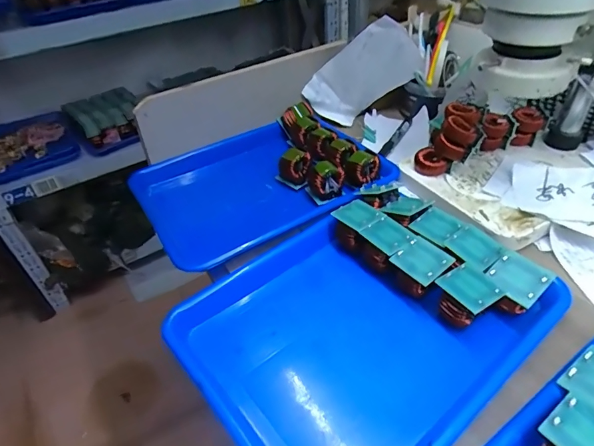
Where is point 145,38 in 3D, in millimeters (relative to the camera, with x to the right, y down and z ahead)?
(-430, -521, 1124)

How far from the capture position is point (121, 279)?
4.846ft

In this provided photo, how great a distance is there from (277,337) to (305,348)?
3.9 centimetres

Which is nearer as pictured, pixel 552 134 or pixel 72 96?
pixel 552 134

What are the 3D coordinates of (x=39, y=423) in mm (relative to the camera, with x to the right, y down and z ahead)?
(-809, 630, 1243)

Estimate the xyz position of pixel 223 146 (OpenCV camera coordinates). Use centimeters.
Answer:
(-12.1, -12.5, 64.9)

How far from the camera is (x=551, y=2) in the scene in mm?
373

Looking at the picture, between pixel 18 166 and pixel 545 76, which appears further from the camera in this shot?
pixel 18 166

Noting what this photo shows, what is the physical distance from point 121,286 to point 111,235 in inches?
8.99

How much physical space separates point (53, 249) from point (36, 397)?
473 mm

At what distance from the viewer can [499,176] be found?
0.538 metres

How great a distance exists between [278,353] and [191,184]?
0.325 m

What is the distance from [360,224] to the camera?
1.469 feet

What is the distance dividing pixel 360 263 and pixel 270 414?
0.645 ft

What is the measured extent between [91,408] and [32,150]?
830mm

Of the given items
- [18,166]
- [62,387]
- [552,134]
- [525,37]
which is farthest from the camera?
[62,387]

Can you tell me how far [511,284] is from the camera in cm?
37.9

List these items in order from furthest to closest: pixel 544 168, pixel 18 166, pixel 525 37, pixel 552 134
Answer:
1. pixel 18 166
2. pixel 552 134
3. pixel 544 168
4. pixel 525 37

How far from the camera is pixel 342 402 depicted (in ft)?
1.527

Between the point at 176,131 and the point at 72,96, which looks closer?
the point at 176,131

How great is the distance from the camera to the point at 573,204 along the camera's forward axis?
481 mm

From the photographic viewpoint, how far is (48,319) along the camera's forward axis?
4.816 ft

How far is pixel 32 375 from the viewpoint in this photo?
1.279m
